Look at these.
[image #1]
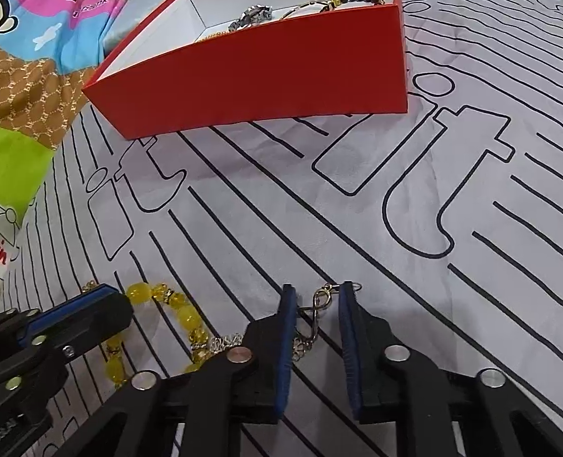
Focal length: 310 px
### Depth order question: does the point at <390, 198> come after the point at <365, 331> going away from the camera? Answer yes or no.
Yes

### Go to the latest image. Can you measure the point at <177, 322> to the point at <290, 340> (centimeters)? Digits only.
8.3

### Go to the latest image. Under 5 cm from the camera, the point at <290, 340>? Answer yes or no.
No

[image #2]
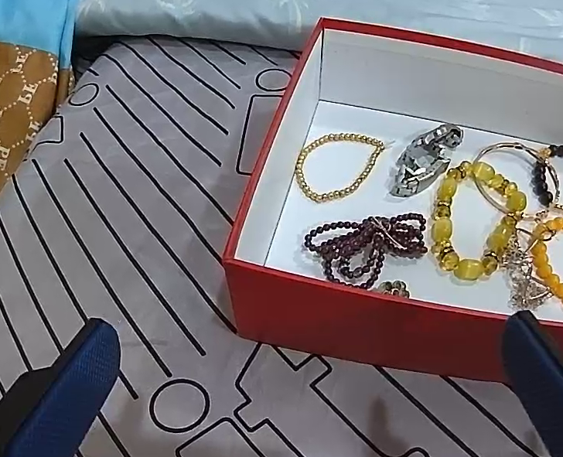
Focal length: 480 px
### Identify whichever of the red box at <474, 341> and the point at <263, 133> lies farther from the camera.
point at <263, 133>

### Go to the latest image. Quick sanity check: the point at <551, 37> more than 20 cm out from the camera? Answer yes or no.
Yes

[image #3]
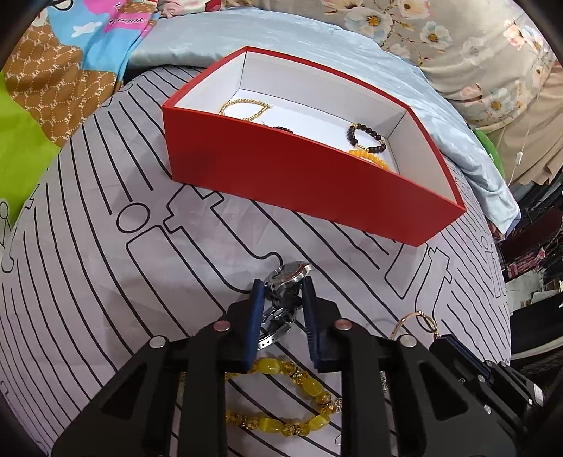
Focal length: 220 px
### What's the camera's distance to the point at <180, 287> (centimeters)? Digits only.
11.6

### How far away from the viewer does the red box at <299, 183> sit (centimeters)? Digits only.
13.6

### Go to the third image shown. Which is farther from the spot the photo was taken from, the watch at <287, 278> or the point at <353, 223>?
point at <353, 223>

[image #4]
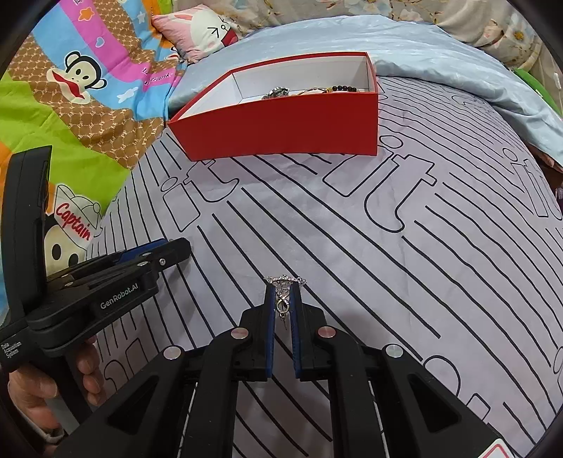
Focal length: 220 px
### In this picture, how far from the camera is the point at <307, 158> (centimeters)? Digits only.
20.3

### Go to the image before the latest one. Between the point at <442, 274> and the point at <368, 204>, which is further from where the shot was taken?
point at <442, 274>

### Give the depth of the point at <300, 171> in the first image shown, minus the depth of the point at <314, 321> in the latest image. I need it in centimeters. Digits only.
7.6

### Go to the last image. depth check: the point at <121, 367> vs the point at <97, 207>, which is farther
point at <97, 207>

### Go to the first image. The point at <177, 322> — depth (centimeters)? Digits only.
15.0

